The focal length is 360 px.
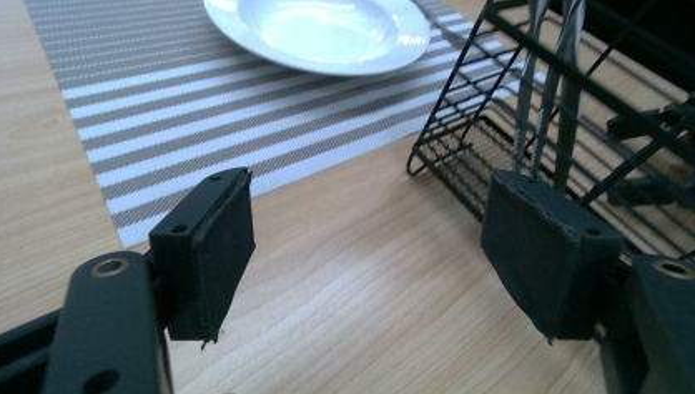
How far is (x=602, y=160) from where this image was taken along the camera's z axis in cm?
32.1

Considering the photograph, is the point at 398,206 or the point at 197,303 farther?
the point at 398,206

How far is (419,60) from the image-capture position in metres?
0.377

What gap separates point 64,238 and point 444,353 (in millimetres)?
220

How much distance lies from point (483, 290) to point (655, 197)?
166mm

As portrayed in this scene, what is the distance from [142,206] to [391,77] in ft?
0.805

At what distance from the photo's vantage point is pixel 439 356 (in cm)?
19.7

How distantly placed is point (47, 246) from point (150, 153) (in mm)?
80

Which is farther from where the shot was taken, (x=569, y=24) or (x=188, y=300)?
(x=569, y=24)

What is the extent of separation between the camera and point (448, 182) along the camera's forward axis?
0.236 meters

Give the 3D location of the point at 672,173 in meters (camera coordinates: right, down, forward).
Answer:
(0.267, -0.019, 0.295)

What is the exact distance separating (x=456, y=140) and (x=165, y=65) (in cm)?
24.9

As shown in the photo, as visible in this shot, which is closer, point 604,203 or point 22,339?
point 22,339

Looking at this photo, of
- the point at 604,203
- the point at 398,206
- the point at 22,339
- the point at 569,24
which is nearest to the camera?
the point at 22,339

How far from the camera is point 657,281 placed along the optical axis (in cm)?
6.2

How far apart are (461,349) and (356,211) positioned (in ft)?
0.343

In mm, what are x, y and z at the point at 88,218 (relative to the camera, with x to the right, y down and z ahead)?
(-150, 13, 207)

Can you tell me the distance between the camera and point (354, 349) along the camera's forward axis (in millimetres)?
191

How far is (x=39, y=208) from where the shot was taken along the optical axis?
0.672 feet

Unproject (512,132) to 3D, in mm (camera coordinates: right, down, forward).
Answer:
(153, -60, 333)

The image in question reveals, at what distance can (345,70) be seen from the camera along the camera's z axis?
0.282 m

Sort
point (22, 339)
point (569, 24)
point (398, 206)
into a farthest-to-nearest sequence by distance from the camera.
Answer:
point (398, 206) → point (569, 24) → point (22, 339)

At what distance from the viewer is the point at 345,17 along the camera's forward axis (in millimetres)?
387
